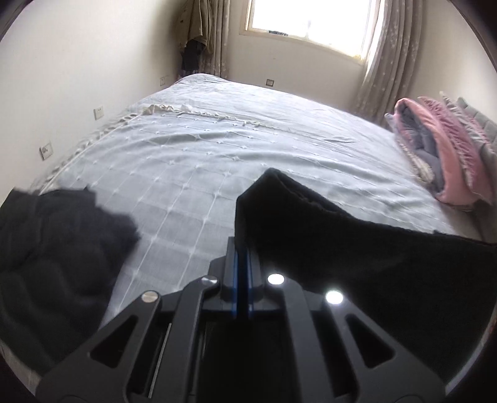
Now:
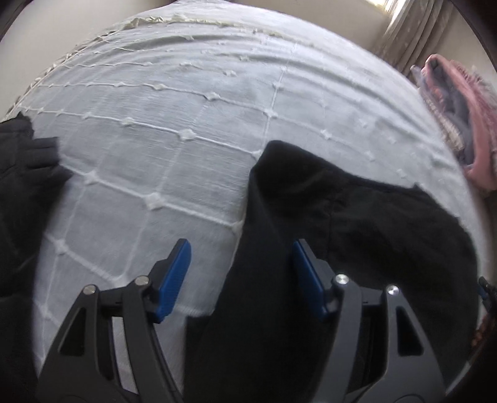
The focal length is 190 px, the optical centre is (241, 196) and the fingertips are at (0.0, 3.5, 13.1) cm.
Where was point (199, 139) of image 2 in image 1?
[213, 224]
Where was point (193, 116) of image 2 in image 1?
[207, 208]
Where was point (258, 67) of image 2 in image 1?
[245, 165]
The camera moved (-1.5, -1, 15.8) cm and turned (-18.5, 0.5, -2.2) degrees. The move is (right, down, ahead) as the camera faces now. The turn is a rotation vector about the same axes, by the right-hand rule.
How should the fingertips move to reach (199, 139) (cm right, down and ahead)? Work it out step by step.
Match in image 1: (213, 224)
Lens distortion: too large to triangulate
Estimated depth ~ 16.0 cm
Right of the camera ~ -3.7 cm
Down from the camera ~ -5.0 cm
Offset = (right, down, depth) - fingertips = (-3.7, -5.0, 16.0) - (0.0, 3.5, 13.1) = (-3.7, -8.5, 2.9) cm
Between the fingers? no
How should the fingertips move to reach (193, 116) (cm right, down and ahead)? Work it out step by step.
Match in image 1: (207, 208)
Lens distortion: too large to triangulate
Estimated depth ~ 17.2 cm
Right of the camera ~ -4.7 cm
Down from the camera ~ -7.8 cm
Offset = (right, down, depth) - fingertips = (-4.7, -7.8, 17.2) - (0.0, 3.5, 13.1) = (-4.7, -11.3, 4.1) cm
Between the fingers? no
